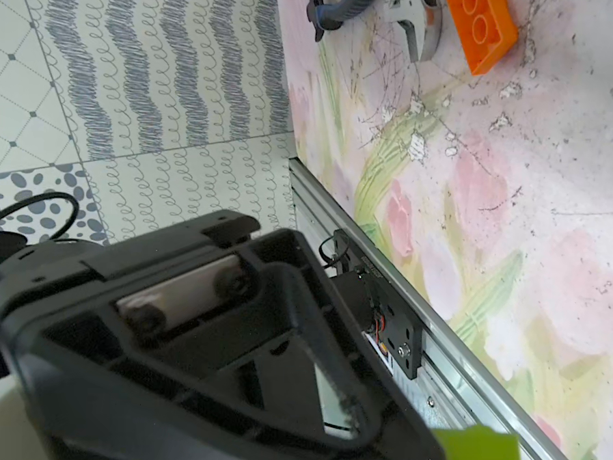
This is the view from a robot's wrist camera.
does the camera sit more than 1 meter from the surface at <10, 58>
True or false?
false
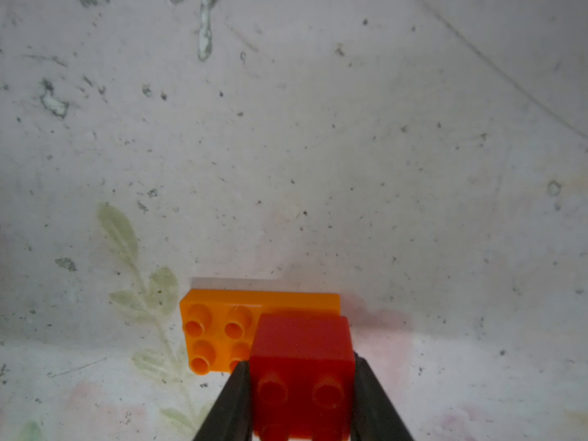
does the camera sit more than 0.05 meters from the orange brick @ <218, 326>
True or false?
true
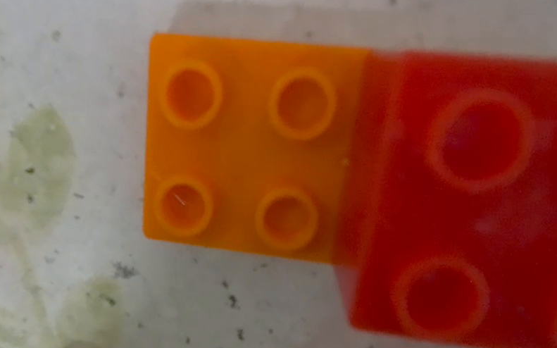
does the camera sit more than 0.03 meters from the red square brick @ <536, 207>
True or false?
true
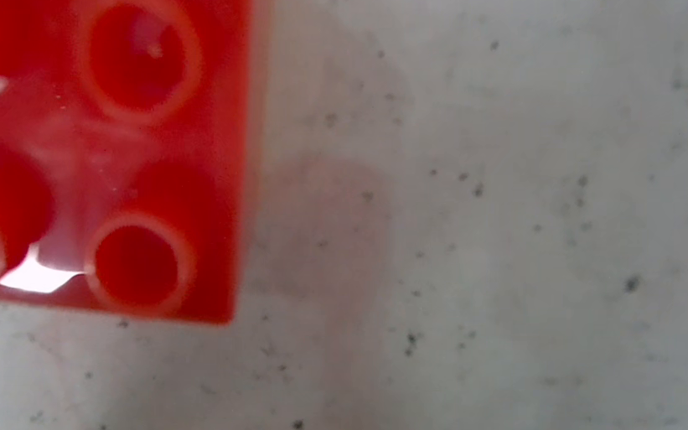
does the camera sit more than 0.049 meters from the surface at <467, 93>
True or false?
true
